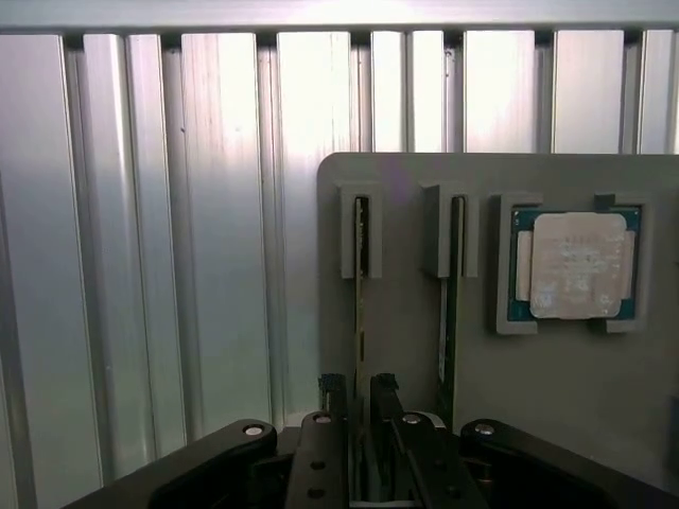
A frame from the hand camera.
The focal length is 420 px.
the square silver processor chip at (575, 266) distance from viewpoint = 16.8 centimetres
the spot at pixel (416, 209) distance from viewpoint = 17.7 centimetres
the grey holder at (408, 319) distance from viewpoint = 18.1 centimetres
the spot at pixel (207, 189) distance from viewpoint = 18.0 centimetres
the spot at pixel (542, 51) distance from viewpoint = 18.2 centimetres
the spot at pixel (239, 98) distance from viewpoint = 17.8 centimetres
